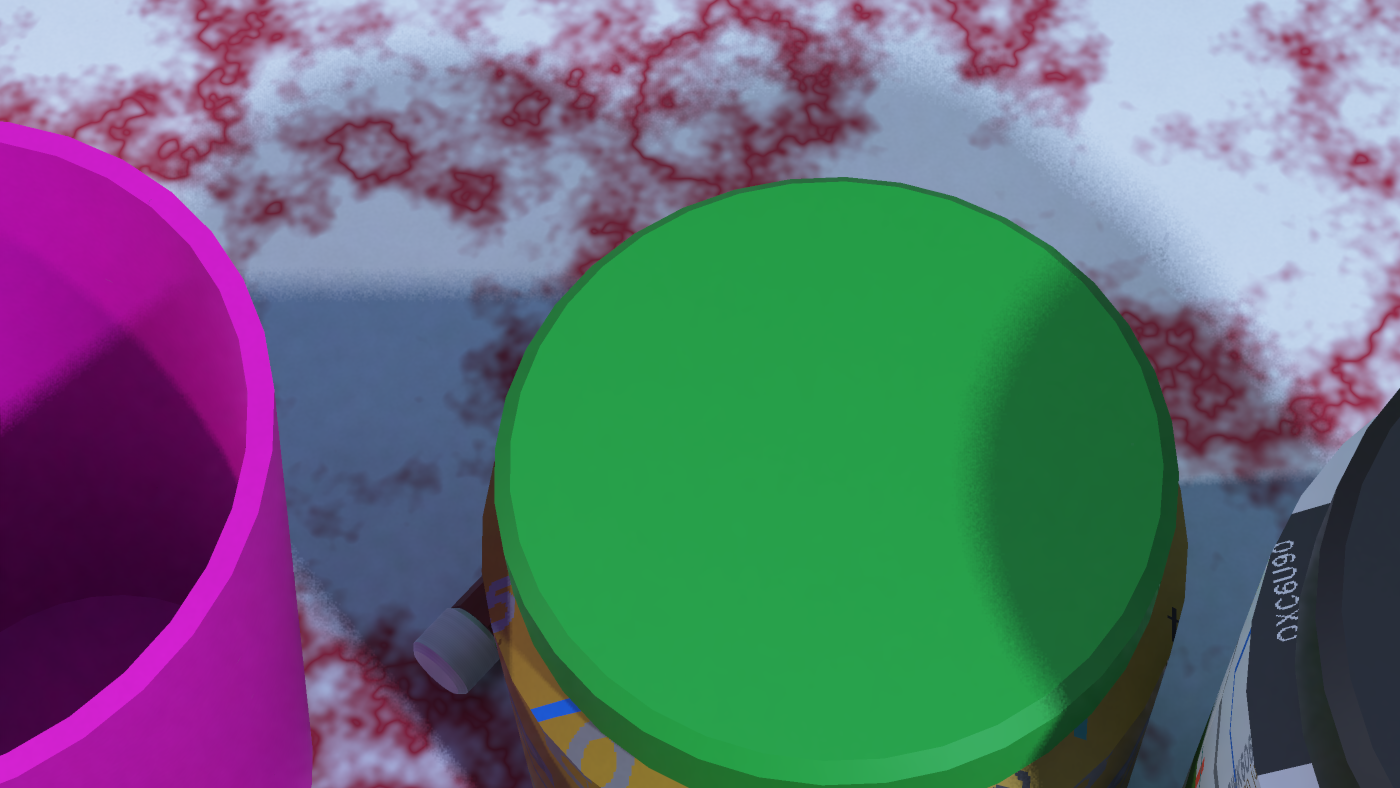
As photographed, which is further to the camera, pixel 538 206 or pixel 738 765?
pixel 538 206

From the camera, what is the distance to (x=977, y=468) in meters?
0.287

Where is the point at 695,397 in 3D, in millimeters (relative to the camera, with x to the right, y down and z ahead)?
(-1, 0, 293)

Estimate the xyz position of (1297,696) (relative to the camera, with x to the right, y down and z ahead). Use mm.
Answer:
(57, 29, 244)

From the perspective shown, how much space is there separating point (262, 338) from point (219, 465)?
5.3 cm

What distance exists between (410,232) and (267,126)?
0.111 ft

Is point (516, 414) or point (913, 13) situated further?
point (913, 13)

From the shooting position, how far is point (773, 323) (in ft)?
0.976

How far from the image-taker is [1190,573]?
1.269ft

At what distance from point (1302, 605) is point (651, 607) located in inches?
2.89

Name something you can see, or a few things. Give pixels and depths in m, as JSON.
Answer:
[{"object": "jar", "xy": [834, 507], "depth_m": 0.286}]

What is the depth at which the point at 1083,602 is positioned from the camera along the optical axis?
27.9 cm

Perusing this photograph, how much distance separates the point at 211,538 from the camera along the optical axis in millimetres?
361

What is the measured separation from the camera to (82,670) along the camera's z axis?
381 mm

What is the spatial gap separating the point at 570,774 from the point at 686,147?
0.156 metres

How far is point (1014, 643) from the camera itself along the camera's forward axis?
0.277m

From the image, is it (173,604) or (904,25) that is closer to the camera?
(173,604)

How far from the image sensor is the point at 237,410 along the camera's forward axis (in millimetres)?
312
